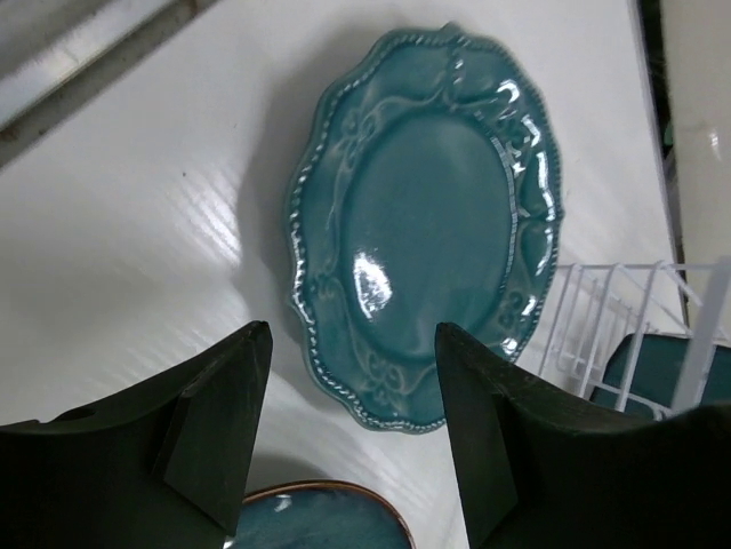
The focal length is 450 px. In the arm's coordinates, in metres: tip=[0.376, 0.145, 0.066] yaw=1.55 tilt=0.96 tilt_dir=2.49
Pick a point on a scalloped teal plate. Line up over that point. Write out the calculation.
Scalloped teal plate: pixel (425, 214)
Spot straight below the gripper: (298, 311)
Offset right in the picture ≈ 0.087 m
Offset up in the picture ≈ 0.037 m
Picture right, in the arm's axes = (cos(yaw), sin(yaw)) = (cos(1.55), sin(1.55)) = (0.021, 1.000)
Picture up, in the arm's axes = (-sin(yaw), cos(yaw)) = (-1.000, 0.021)
Move = offset right · picture right + offset up · picture up = 0.087 · (0.021, 1.000) + 0.037 · (-1.000, 0.021) = (-0.035, 0.088) m
New position = tip + move = (0.376, 0.145) + (-0.035, 0.088) = (0.341, 0.233) m
Distance to move = √((-0.035)² + 0.088²) = 0.095 m
Lined up before moving (within 0.02 m)? 0.095 ≥ 0.02, so no
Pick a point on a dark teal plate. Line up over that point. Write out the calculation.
Dark teal plate: pixel (318, 514)
Spot straight below the gripper: (298, 311)
Offset right in the picture ≈ 0.006 m
Offset up in the picture ≈ -0.090 m
Picture right, in the arm's axes = (cos(yaw), sin(yaw)) = (cos(1.55), sin(1.55)) = (0.021, 1.000)
Picture up, in the arm's axes = (-sin(yaw), cos(yaw)) = (-1.000, 0.021)
Move = offset right · picture right + offset up · picture up = 0.006 · (0.021, 1.000) + (-0.090) · (-1.000, 0.021) = (0.090, 0.004) m
New position = tip + move = (0.376, 0.145) + (0.090, 0.004) = (0.466, 0.149) m
Distance to move = √(0.090² + 0.004²) = 0.090 m
Lined up before moving (within 0.02 m)? 0.090 ≥ 0.02, so no
